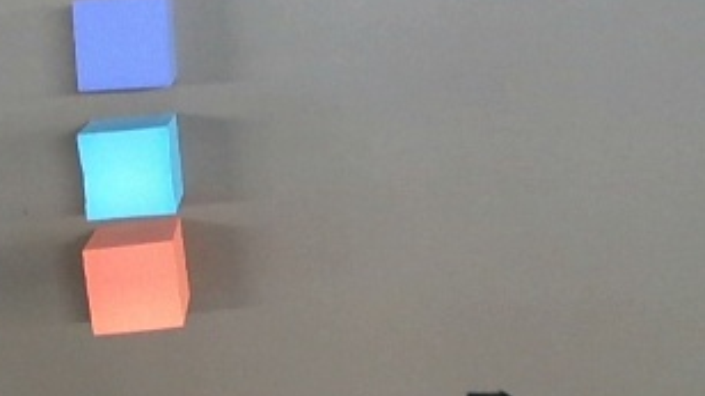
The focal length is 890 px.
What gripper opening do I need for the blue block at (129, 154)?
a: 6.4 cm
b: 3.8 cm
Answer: a
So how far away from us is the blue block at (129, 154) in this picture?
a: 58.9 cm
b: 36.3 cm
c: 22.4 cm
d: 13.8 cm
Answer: a
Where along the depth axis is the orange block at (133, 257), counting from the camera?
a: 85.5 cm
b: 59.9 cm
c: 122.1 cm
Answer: b
